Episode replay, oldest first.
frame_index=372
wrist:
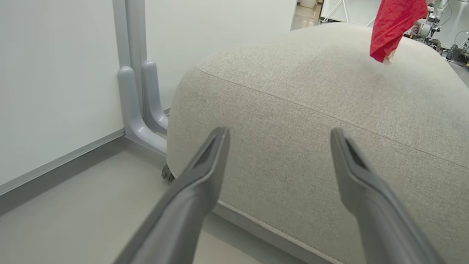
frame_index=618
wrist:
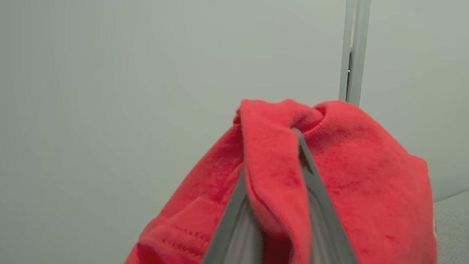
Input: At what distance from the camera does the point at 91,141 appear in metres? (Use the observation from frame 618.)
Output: Approx. 0.582 m.
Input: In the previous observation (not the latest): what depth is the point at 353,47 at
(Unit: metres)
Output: Approx. 0.530 m.
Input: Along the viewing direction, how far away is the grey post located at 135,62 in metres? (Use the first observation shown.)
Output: Approx. 0.681 m.
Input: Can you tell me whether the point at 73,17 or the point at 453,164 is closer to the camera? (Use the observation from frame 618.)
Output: The point at 73,17.
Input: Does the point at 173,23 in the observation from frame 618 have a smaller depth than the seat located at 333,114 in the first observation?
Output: Nope.
